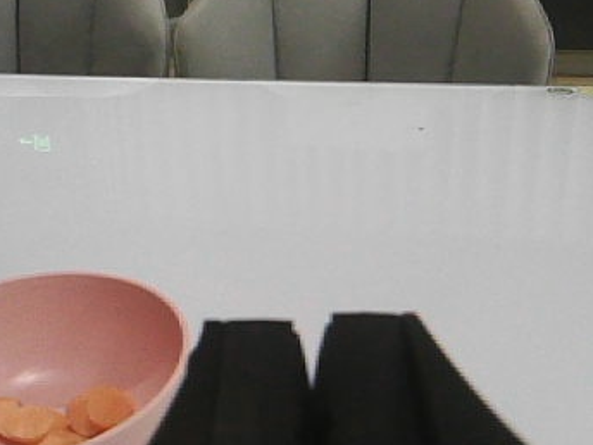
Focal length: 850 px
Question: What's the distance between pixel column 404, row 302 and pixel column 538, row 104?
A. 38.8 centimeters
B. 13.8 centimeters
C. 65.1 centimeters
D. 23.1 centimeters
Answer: A. 38.8 centimeters

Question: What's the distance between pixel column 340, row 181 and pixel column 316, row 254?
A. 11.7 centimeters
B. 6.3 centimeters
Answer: A. 11.7 centimeters

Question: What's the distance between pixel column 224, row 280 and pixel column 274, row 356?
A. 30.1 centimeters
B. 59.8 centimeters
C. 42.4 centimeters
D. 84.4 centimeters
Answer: C. 42.4 centimeters

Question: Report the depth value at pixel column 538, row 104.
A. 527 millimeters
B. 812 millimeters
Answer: B. 812 millimeters

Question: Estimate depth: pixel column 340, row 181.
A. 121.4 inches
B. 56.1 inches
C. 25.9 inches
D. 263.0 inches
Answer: C. 25.9 inches

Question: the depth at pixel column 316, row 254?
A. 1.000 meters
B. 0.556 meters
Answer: B. 0.556 meters

